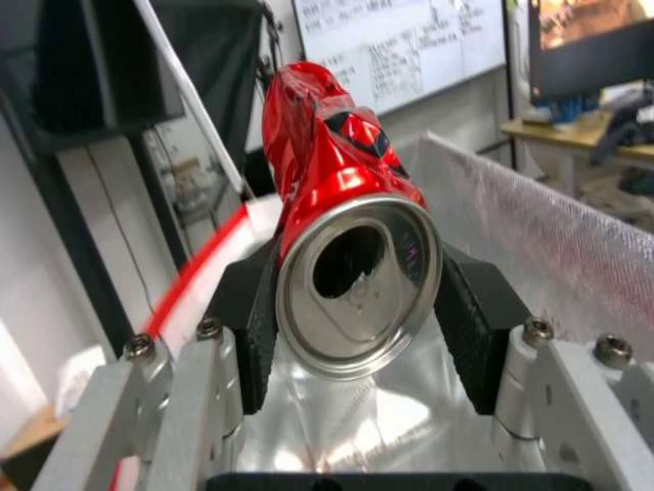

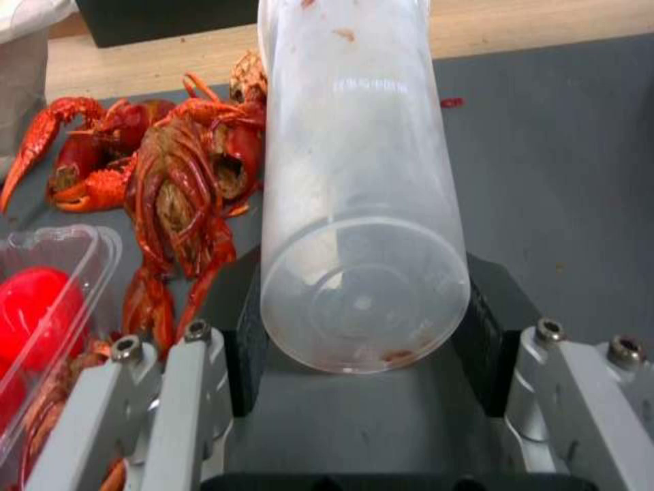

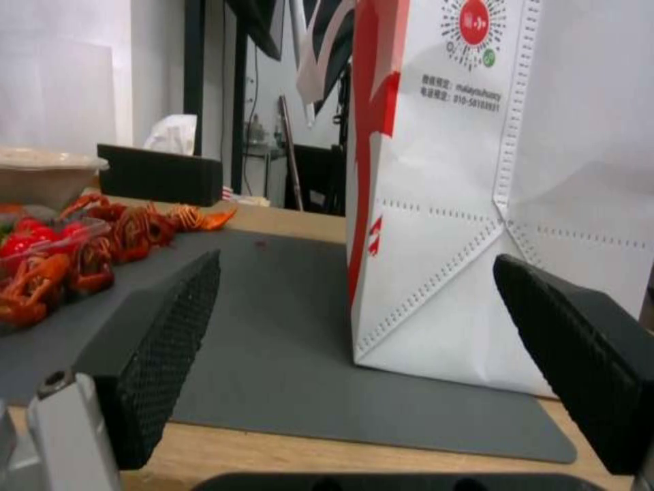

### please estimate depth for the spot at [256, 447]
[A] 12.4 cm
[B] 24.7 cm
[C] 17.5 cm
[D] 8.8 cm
[C]

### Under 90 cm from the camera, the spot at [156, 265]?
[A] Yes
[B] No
[A]

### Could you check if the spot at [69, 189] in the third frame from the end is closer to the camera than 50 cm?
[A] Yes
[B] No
[B]

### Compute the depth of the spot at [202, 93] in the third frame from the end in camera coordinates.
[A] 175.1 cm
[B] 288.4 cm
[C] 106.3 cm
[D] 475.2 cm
[C]

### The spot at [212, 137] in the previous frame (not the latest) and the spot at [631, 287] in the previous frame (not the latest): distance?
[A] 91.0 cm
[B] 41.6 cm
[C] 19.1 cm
[C]

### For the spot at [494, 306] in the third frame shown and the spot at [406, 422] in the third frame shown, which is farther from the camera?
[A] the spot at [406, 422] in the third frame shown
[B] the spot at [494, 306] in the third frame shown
[B]

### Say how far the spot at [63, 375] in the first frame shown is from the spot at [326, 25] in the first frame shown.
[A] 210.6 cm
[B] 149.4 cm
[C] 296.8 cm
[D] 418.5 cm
[A]

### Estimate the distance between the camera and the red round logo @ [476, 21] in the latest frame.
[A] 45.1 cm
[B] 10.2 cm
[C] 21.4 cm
[C]

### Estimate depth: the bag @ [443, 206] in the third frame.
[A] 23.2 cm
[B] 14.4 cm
[A]

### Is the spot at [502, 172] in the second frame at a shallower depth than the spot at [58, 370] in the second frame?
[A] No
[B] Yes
[A]

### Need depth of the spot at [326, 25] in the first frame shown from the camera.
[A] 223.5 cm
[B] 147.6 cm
[A]

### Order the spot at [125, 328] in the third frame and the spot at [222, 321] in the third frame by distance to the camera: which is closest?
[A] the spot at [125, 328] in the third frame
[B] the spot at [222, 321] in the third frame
[A]

